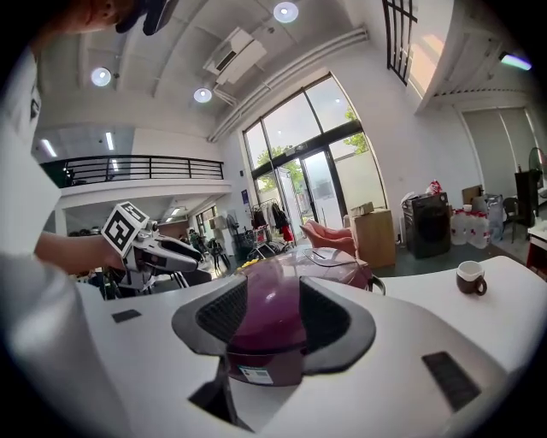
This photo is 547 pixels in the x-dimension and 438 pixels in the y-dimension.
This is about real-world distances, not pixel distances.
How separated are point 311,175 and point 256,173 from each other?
1.903 m

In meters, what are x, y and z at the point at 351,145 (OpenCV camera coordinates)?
(1.815, -1.624, 2.532)

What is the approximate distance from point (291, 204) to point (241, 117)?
3.539 meters

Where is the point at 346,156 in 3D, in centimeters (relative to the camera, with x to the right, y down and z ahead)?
(170.7, -135.5, 265.3)

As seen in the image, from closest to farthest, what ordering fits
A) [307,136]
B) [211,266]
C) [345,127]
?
[345,127]
[307,136]
[211,266]

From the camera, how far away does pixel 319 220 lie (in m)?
3.287

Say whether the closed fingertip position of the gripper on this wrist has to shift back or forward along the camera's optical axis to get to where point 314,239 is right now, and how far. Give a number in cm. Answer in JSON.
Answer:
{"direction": "forward", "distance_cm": 154.4}

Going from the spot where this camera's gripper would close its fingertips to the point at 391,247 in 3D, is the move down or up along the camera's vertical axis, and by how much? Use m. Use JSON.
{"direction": "down", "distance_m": 0.410}

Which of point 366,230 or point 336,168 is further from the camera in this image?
point 336,168

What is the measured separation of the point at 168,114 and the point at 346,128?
5695 millimetres

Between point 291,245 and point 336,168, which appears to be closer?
point 336,168

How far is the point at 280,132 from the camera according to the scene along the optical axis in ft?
11.728

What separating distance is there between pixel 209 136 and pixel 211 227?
375.9 centimetres

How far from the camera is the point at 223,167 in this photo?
4902 millimetres

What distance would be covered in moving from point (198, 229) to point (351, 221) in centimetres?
663.8

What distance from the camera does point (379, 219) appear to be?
1.476 m

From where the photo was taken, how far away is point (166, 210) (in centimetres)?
464.8

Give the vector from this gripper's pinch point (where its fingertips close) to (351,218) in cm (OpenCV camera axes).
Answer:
(117.0, 0.1, 165.3)

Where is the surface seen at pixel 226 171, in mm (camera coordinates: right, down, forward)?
(-1877, -1721, 4830)

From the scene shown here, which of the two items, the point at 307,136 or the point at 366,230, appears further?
the point at 307,136

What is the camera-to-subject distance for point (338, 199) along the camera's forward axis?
2881 millimetres

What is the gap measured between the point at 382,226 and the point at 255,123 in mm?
4800

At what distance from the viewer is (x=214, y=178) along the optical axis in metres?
4.587

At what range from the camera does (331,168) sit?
9.430 ft

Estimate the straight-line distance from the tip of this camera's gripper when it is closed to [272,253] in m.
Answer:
3.593

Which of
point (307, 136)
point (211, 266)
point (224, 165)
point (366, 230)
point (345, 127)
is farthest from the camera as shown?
point (224, 165)

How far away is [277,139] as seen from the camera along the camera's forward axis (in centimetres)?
368.3
